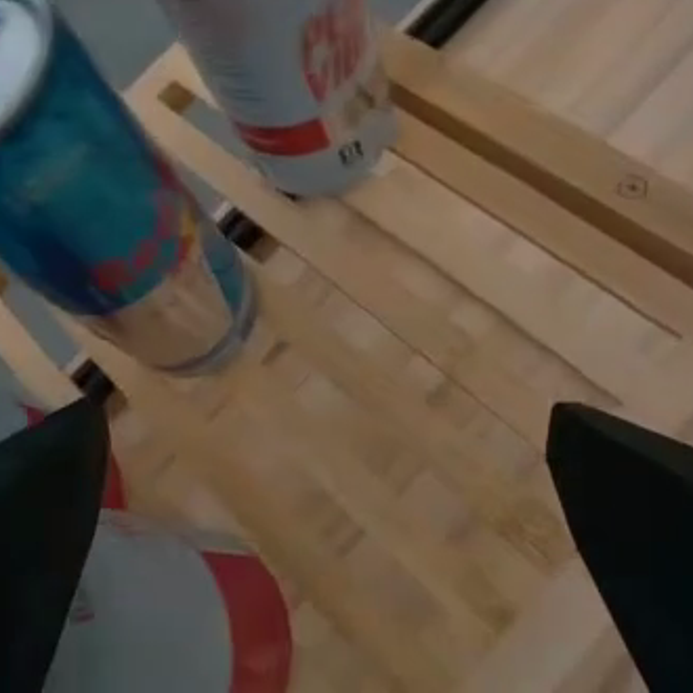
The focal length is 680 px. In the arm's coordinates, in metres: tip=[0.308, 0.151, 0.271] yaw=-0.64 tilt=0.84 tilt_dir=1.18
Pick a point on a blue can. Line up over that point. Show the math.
Blue can: at (38, 158)
Going straight down, the gripper lands at: (413, 541)
Offset right in the picture ≈ -0.057 m
Offset up in the picture ≈ 0.056 m
Picture right, in the arm's axes = (cos(yaw), sin(yaw)) = (cos(-0.64), sin(-0.64)) = (0.802, -0.597)
Picture up, in the arm's axes = (-sin(yaw), cos(yaw)) = (0.597, 0.802)
Move = offset right · picture right + offset up · picture up = -0.057 · (0.802, -0.597) + 0.056 · (0.597, 0.802) = (-0.012, 0.079) m
Target = tip + move = (0.308, 0.151) + (-0.012, 0.079) = (0.296, 0.230) m
Length of the move = √((-0.012)² + 0.079²) = 0.080 m
Lined up already (within 0.02 m)? 0.080 ≥ 0.02, so no
